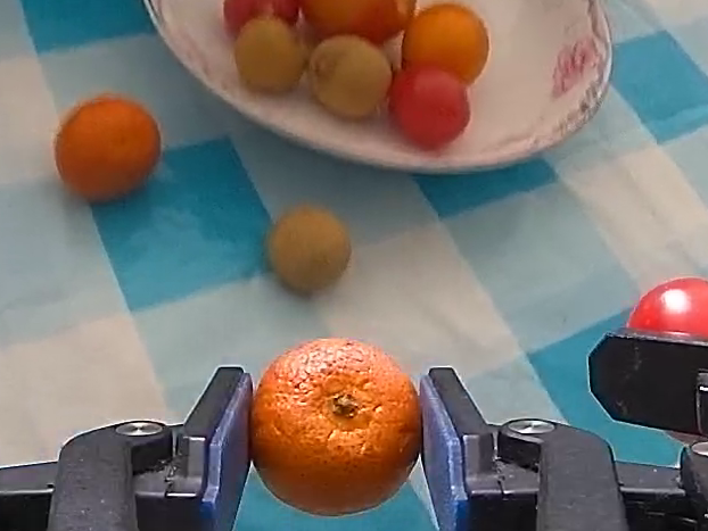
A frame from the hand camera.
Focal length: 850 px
(1) Suppose each object is pasted where the other one was. Is the loose mandarin at pixel (106,147) now to the right or left of the small greenish-brown fruit at pixel (309,249)?
Solution: Right.
(2) By the rule that equal-sized things look smaller with distance, which of two equal-sized objects at these positions would seem largest, the small greenish-brown fruit at pixel (309,249) or the orange mandarin at pixel (337,425)?
Solution: The orange mandarin.
(3) If someone pokes the left side of the small greenish-brown fruit at pixel (309,249) from the camera's perspective, does it slide farther or closer with respect to the loose mandarin at pixel (106,147)?
Solution: Farther.
(4) Which edge should a side-to-side scan start from, left or right, if the orange mandarin at pixel (337,425) is meant to come ahead of the tomato at pixel (690,309)?
Solution: Left.
(5) If this picture were rotated 90 degrees clockwise, which of the loose mandarin at pixel (106,147) or the small greenish-brown fruit at pixel (309,249) would be further left?
Solution: The small greenish-brown fruit.
(6) Mirror the photo across its vertical centre line. From the orange mandarin at pixel (337,425), which way is the tomato at pixel (690,309) now, left or right?
Solution: Left.
